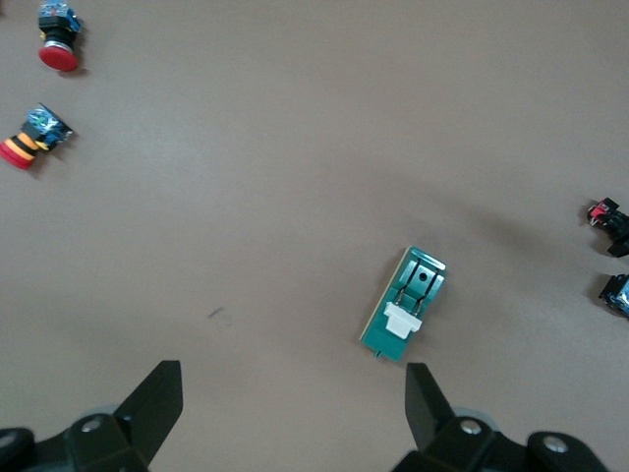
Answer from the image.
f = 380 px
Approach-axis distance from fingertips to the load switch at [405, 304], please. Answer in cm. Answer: 23.8
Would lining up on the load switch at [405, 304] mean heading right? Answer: yes
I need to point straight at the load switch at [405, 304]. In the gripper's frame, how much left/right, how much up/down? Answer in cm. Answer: right: 10.3, down: 2.6
